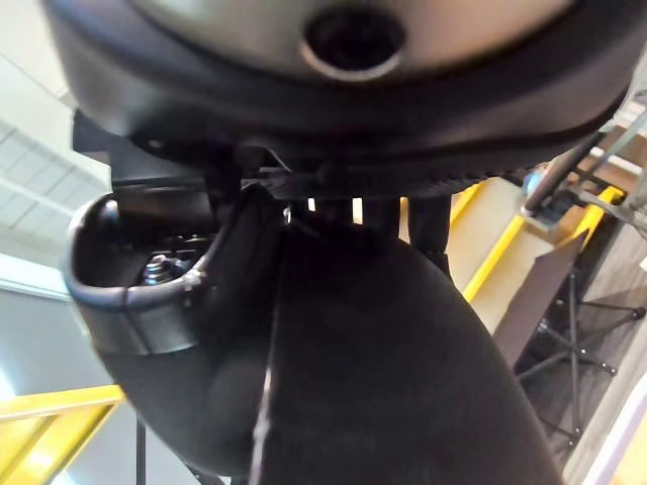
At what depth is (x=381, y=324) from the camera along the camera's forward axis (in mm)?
71

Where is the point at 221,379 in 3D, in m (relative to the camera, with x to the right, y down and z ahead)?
(-0.022, 0.027, 0.064)

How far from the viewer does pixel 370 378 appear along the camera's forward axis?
0.211 feet

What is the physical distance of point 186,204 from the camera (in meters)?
0.063

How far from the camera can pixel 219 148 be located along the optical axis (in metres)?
0.063

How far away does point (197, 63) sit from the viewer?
51 mm

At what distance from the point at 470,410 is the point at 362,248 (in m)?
0.046

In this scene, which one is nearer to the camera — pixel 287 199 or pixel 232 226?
pixel 232 226

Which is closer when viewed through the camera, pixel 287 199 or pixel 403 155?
pixel 403 155

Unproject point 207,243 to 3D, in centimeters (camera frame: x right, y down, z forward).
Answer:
(-2.5, -0.1, 6.2)

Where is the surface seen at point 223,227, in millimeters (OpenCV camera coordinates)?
(-21, -4, 60)

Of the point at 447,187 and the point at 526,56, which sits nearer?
the point at 526,56

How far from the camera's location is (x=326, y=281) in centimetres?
7.8

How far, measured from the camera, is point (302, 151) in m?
0.060

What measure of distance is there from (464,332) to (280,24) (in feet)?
0.237

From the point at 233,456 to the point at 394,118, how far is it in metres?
0.074

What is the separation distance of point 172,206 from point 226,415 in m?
0.044

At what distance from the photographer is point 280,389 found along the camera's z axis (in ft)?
0.200

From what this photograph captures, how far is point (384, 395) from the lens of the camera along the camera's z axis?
0.063 metres
